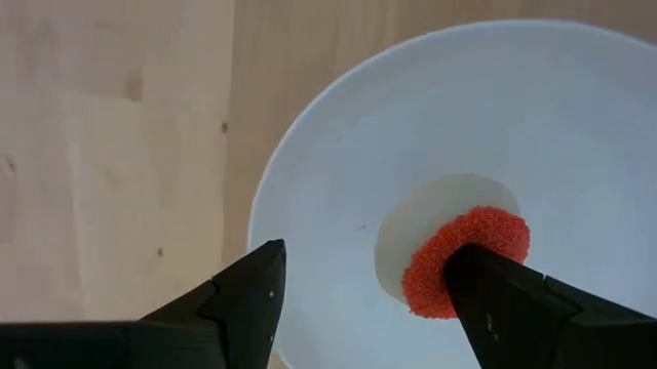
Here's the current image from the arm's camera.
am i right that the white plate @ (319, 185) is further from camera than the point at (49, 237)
nope
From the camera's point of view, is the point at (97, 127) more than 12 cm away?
yep
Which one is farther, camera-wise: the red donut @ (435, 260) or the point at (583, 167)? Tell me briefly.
Probably the point at (583, 167).
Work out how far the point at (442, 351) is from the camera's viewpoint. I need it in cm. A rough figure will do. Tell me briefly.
Maybe 17 cm.
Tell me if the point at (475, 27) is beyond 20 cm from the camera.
nope
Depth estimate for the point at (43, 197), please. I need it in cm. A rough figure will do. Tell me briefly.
Roughly 20 cm from the viewpoint.
